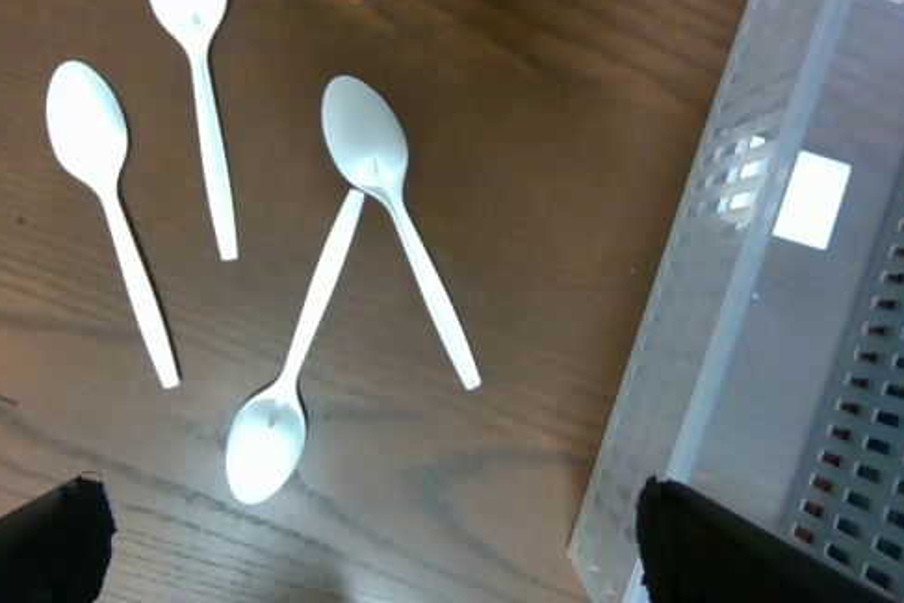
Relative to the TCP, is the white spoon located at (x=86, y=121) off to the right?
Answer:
No
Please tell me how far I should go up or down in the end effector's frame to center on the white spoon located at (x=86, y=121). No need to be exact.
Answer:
It's 2 centimeters up.
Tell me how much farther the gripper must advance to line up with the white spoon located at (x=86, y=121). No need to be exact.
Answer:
The white spoon located at (x=86, y=121): 23 centimeters.
